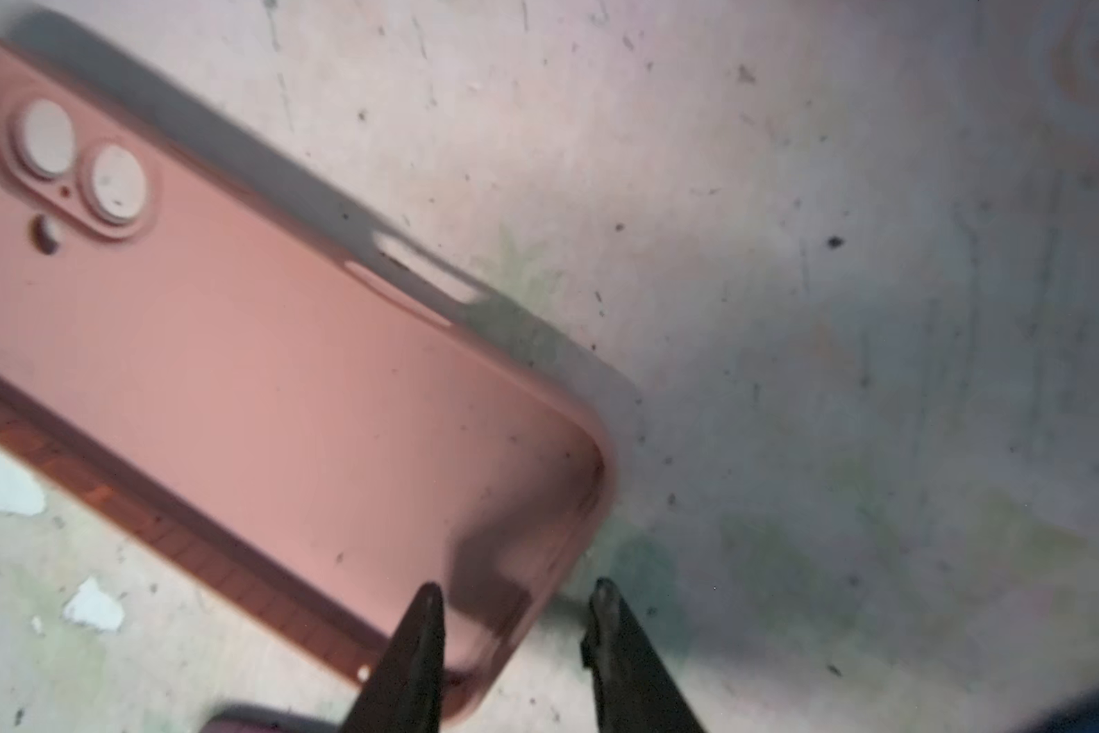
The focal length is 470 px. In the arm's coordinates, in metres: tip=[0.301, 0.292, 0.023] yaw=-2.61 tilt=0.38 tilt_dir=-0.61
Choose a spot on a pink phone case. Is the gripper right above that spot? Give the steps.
Pink phone case: at (307, 435)
Spot straight below the gripper: (510, 583)
Gap right in the image ~ -0.044 m
Gap up in the image ~ 0.029 m
Image right, in the arm's axes = (cos(yaw), sin(yaw)) = (cos(-2.61), sin(-2.61)) = (-0.862, -0.507)
Image up, in the arm's axes = (-sin(yaw), cos(yaw)) = (0.507, -0.862)
Move = gap right * image right + gap up * image up = -0.044 * (-0.862, -0.507) + 0.029 * (0.507, -0.862) = (0.053, -0.003) m
New position = tip + move = (0.301, 0.292) + (0.053, -0.003) = (0.354, 0.289) m
Distance to move = sqrt(0.053**2 + (-0.003)**2) = 0.053 m
Lined up (within 0.02 m)? 0.053 >= 0.02, so no
